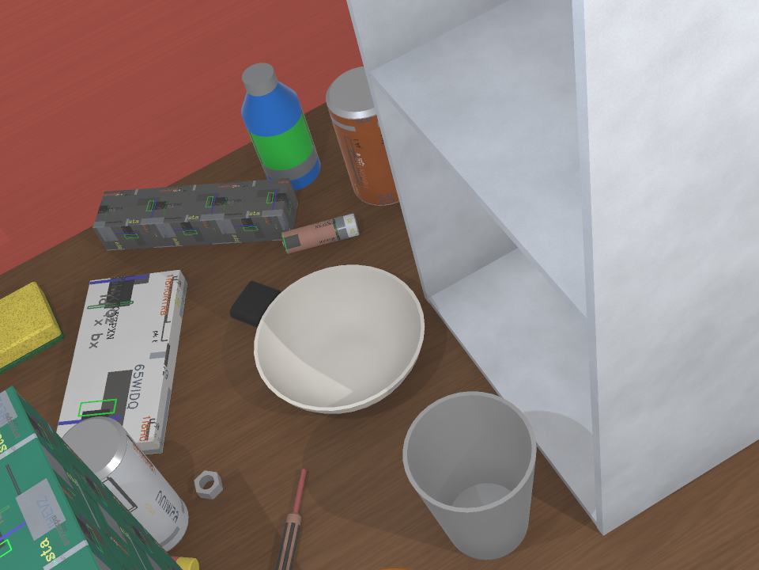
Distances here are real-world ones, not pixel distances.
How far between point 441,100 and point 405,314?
0.820 ft

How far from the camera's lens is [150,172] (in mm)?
1260

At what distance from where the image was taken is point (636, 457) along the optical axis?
650 mm

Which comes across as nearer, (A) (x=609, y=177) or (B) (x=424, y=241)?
(A) (x=609, y=177)

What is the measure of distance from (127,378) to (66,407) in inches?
2.22

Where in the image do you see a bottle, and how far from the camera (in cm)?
(278, 127), 92.1 cm

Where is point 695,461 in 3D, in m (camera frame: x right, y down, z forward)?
(0.224, 0.125, 0.707)

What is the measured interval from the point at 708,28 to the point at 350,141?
51.6 cm

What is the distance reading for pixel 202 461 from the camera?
2.690 feet

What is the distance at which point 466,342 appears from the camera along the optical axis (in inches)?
32.74

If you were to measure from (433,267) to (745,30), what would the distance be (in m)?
0.457

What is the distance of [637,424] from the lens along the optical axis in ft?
2.022

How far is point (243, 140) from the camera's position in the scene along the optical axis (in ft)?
4.264

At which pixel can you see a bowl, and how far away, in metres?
[339,339], 0.863 metres

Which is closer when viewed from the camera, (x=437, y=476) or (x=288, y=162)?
(x=437, y=476)

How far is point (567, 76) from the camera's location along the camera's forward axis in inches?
24.66

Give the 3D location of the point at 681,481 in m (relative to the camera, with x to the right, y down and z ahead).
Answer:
(0.219, 0.142, 0.722)

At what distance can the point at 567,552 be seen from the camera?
0.717 meters
